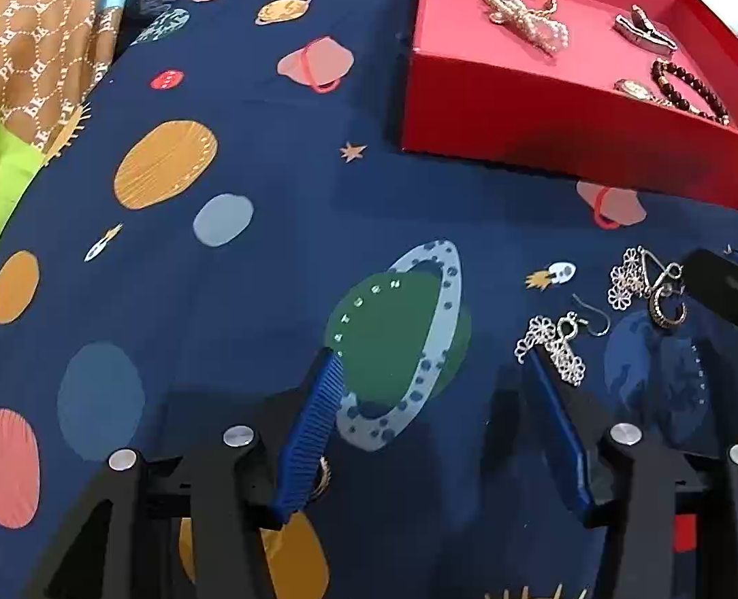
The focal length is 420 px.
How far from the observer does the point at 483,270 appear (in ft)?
0.47

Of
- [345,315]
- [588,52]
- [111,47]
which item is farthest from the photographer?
[111,47]

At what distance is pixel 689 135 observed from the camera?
0.12m

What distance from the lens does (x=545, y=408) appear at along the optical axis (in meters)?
0.09

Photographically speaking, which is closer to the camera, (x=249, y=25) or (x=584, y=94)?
(x=584, y=94)

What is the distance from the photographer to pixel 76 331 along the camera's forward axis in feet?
0.43

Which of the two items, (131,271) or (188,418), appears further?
(131,271)

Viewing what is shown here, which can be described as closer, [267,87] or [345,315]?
[345,315]

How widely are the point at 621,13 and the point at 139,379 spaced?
41.1cm

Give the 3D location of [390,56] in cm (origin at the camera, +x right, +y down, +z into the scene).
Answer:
(0.8, -13.1, 19.9)

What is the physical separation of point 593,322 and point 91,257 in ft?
0.65

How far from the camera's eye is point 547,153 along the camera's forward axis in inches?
5.99

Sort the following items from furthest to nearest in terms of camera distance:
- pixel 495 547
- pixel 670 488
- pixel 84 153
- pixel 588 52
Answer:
pixel 588 52, pixel 84 153, pixel 495 547, pixel 670 488

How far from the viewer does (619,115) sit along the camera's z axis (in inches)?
4.95

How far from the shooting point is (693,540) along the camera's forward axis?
3.88 inches

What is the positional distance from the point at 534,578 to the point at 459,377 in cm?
7.2

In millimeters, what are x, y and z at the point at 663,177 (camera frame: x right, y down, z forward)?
(133, -53, 150)

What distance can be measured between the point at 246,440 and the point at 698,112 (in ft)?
0.96

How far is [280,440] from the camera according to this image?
83mm

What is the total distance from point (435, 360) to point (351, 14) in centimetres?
22.0

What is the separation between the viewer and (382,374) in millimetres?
130

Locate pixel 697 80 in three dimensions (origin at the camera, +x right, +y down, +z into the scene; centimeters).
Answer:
(23.4, -15.3, 20.1)

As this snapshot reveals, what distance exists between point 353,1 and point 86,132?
190mm
